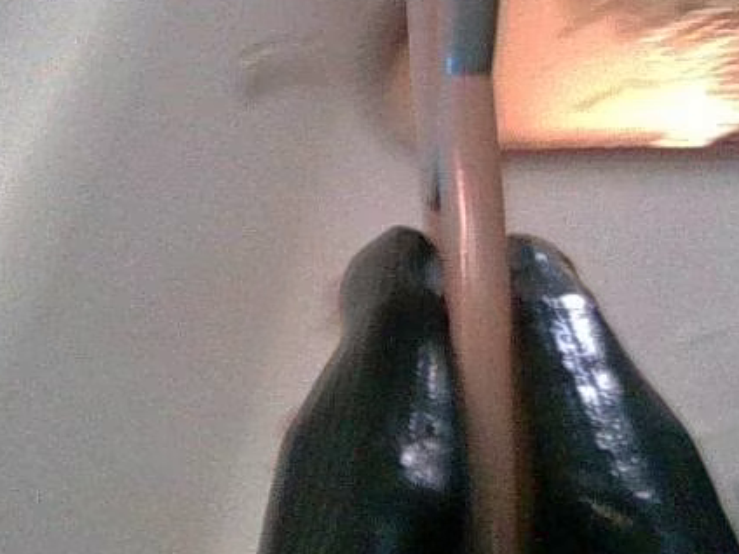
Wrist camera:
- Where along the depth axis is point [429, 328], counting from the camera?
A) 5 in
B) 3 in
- B) 3 in
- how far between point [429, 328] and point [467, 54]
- 1 in
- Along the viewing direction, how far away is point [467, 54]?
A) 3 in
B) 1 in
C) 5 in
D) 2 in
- A) 3 in
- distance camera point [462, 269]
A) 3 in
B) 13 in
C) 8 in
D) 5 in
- A) 3 in
